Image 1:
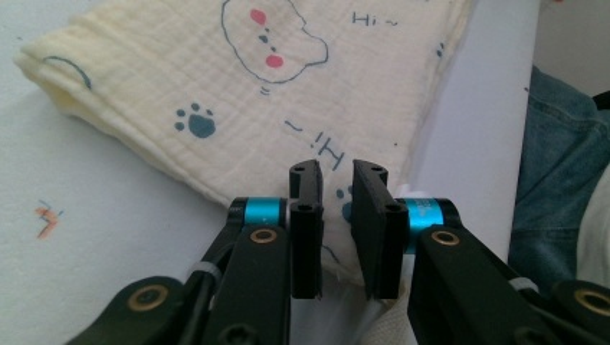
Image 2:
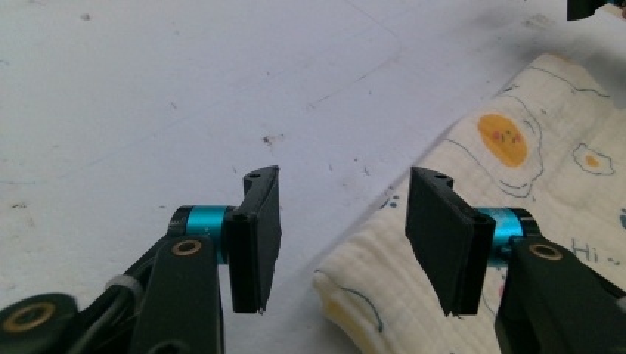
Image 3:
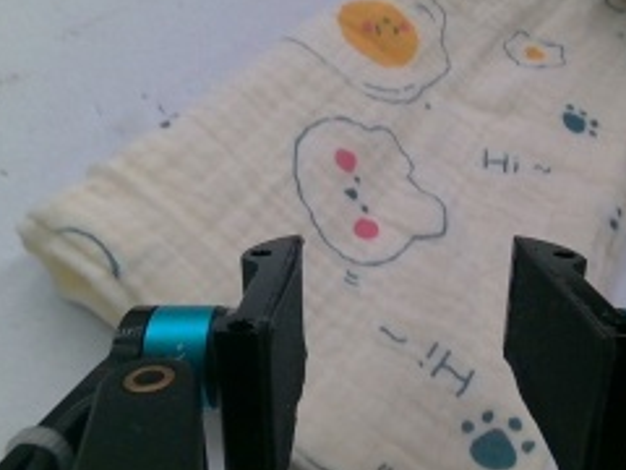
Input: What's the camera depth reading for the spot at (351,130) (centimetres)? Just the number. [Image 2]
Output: 19.9
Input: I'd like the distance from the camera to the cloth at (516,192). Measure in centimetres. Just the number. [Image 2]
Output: 17.8
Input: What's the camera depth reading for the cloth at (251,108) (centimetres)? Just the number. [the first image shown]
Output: 12.9
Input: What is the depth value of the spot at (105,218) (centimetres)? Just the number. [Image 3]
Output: 14.5
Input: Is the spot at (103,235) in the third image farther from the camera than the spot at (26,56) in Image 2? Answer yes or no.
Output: No
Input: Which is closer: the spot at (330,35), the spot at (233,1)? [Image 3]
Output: spot at (330,35)
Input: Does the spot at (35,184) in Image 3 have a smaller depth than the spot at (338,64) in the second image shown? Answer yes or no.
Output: Yes
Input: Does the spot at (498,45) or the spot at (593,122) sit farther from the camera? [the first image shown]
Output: spot at (593,122)
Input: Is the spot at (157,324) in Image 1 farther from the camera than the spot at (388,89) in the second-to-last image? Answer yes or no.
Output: No
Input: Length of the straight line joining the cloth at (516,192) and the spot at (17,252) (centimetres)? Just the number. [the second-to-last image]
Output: 23.7
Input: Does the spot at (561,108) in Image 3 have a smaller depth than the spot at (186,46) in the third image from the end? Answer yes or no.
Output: No
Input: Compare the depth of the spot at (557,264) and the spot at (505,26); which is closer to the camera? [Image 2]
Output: spot at (557,264)
